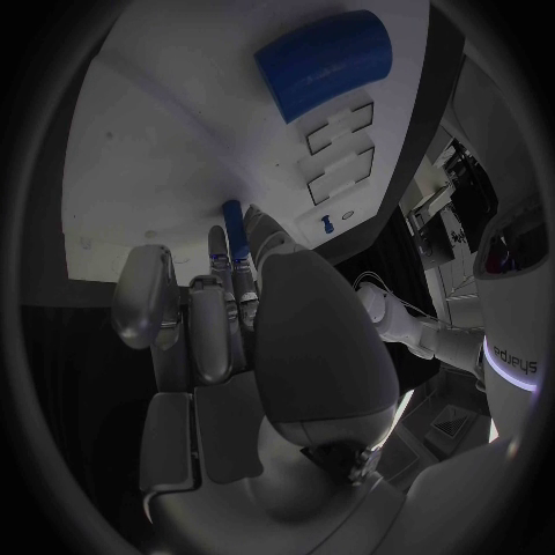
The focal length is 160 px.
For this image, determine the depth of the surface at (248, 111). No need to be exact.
3 inches
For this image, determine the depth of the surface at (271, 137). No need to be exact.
4 inches
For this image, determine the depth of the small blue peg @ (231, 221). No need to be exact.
5 inches
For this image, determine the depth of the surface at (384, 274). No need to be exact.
46 inches
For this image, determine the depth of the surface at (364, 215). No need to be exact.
11 inches
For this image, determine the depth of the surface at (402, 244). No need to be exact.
43 inches
